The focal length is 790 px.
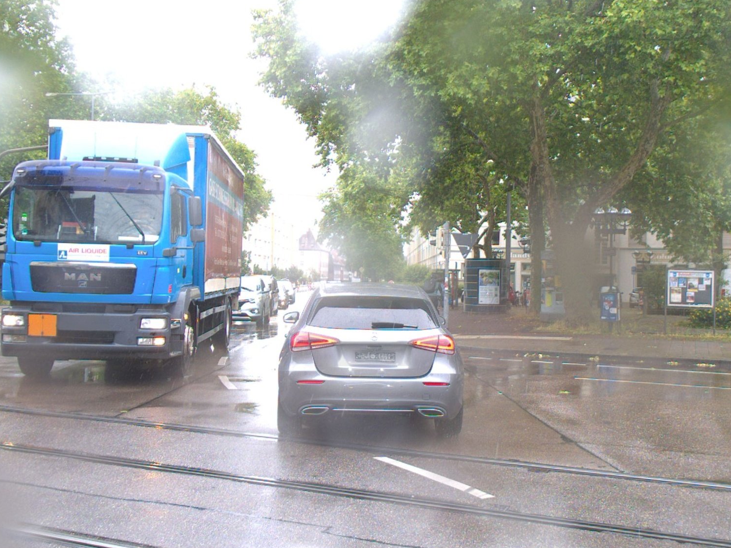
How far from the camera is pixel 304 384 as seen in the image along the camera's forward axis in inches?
271

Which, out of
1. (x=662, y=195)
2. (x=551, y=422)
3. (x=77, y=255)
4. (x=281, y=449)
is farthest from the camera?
(x=662, y=195)

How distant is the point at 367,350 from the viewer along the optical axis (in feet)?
22.9

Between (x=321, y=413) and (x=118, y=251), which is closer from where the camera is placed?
(x=321, y=413)

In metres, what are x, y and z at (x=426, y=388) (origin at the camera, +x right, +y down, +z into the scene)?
(0.53, 0.95, 6.92)

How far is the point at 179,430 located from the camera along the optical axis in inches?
302

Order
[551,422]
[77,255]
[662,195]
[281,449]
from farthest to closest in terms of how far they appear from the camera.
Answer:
[662,195]
[77,255]
[551,422]
[281,449]

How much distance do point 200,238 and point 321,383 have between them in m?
4.89

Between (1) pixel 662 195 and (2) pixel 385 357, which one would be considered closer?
(2) pixel 385 357

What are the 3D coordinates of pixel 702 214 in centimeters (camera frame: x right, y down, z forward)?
(1333, -224, 3101)

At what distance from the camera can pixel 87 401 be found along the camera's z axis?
10.6 m

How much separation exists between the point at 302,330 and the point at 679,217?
2785cm

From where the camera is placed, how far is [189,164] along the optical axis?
12.9 m

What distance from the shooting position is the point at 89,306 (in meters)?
10.7

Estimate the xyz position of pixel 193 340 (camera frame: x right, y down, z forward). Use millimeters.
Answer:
(-2625, 970, 12079)

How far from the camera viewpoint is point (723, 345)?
20.3 m

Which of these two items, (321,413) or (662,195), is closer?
(321,413)

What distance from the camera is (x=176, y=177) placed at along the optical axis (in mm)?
11417

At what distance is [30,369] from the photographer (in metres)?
10.4

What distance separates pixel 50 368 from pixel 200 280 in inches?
126

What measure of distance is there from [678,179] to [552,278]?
22.4ft

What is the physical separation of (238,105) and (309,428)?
220 feet

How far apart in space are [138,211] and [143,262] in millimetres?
2360
